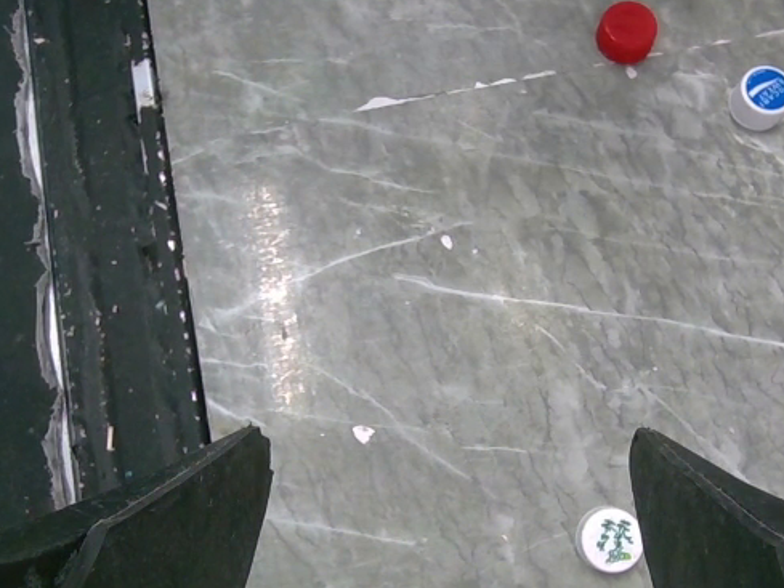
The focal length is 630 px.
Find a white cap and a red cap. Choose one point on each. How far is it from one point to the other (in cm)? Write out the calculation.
White cap: pixel (763, 96), depth ≈ 32.9 cm
Red cap: pixel (627, 29), depth ≈ 33.8 cm
Offset across the image ≈ 8.0 cm
Depth offset = 33.8 − 32.9 = 0.9 cm
Straight-line distance = √(offset across the image² + depth offset²) = √(8.0² + 0.9²) = 8.1 cm
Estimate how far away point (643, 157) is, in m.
0.336
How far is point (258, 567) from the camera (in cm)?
29.3
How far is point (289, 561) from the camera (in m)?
0.294
